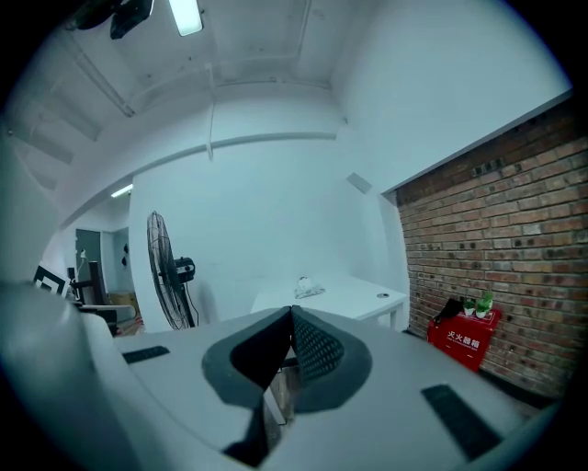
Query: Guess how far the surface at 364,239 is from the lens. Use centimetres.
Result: 114.8 centimetres from the camera.
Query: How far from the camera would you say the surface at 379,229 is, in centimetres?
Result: About 104.9 centimetres from the camera.
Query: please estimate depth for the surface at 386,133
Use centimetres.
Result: The depth is 79.4 centimetres.
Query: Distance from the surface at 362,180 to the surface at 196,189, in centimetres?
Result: I get 141.2 centimetres.
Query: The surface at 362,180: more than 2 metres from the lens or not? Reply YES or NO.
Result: NO.
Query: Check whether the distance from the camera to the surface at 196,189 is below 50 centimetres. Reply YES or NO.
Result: NO.
